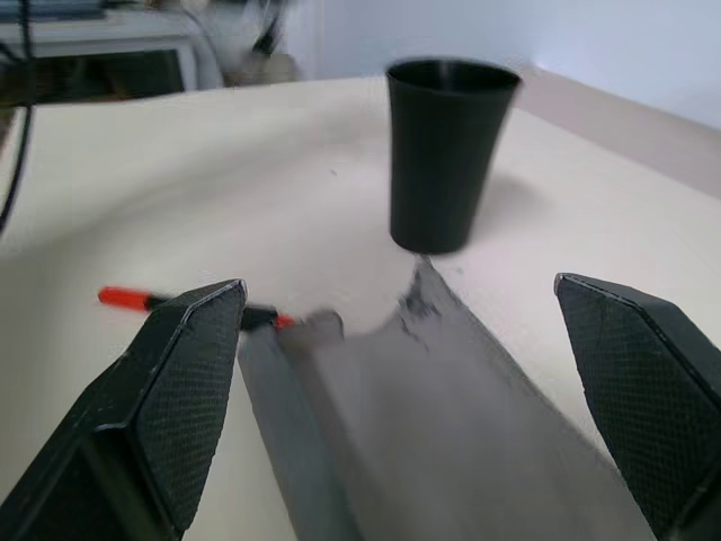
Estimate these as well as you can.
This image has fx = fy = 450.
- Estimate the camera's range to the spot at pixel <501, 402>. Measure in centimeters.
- 20.8cm
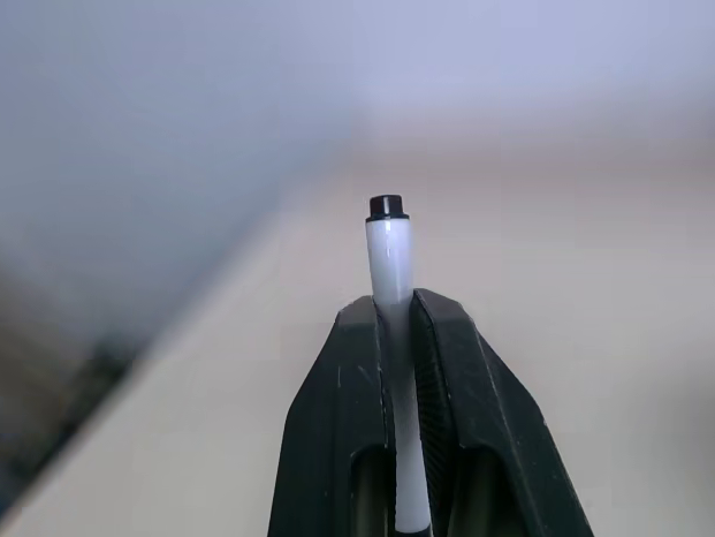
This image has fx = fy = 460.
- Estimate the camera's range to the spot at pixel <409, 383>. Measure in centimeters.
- 9.3cm
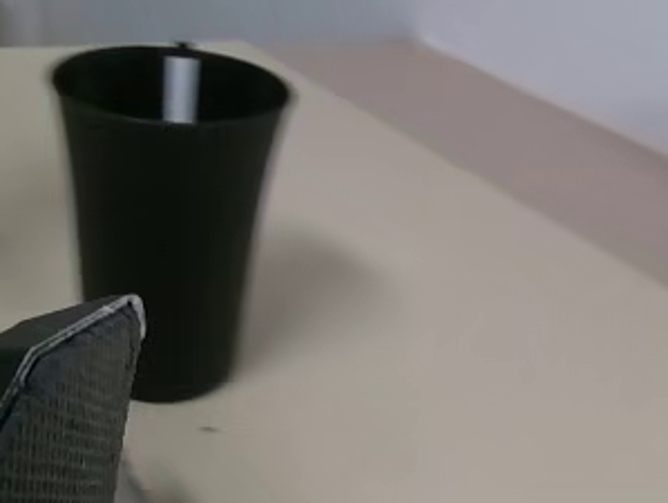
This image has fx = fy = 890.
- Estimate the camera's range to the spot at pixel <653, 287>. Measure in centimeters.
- 47.3cm
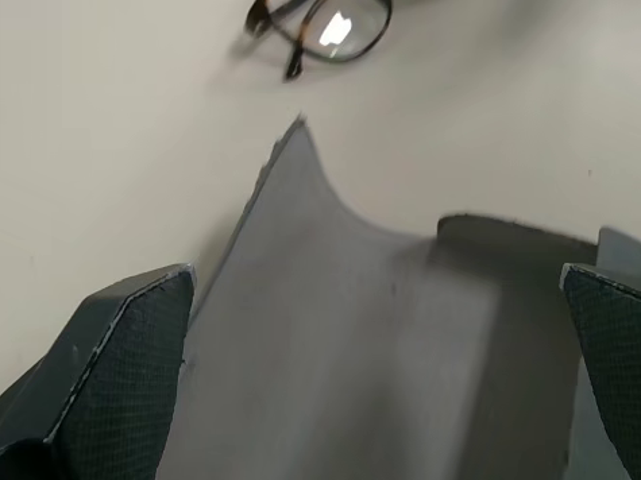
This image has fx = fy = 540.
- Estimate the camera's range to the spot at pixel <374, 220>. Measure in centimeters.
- 17.8cm
